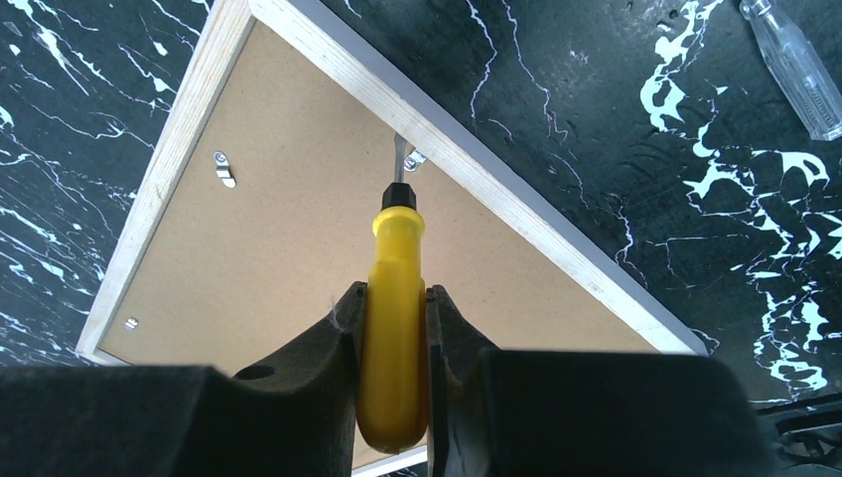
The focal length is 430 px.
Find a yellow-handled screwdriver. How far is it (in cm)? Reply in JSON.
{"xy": [393, 370], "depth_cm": 11.4}
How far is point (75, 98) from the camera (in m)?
0.246
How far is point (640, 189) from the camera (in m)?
0.218
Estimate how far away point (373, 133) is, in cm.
21.4
